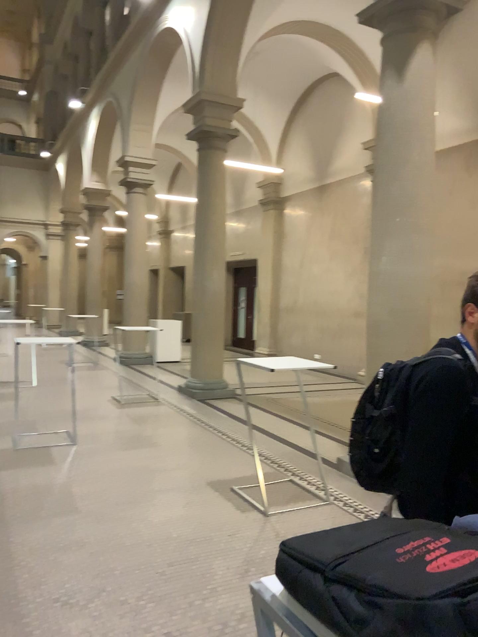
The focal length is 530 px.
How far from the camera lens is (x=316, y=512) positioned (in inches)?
155

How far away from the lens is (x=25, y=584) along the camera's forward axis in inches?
114

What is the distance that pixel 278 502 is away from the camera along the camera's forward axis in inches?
162

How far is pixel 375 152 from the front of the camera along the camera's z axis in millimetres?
4633

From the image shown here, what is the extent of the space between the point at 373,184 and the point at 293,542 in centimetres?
416

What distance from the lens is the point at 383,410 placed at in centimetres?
174

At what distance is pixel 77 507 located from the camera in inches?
154

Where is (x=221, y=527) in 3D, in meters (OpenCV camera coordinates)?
(-0.11, 1.49, 3.66)

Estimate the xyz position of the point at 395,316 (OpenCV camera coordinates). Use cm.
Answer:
(136, 4, 459)

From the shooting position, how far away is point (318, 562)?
85cm

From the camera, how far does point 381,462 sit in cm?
172

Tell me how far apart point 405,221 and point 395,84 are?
1.18m

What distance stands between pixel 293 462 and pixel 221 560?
1.64m

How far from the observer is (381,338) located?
4.62m

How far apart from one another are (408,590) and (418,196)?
4.32m

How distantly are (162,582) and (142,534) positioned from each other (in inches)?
23.5

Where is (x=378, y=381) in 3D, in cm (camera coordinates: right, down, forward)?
(47, 23, 179)

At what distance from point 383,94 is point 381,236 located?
49.0 inches
